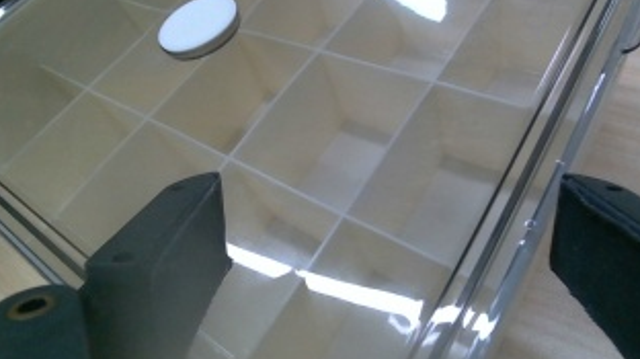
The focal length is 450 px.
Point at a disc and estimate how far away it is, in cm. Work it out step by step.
Location: (197, 23)
Edge pixels: (160, 46), (237, 8)
Size in the image = √((237 - 160)² + (46 - 8)²) = 86 px
Actual size ≈ 3.4 cm
Distance = focal length · actual size / size in the image = 450 · 3.4 / 86 = 17.8 cm
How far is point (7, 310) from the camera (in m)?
0.060
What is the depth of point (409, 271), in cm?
15.4
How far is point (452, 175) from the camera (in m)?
0.199
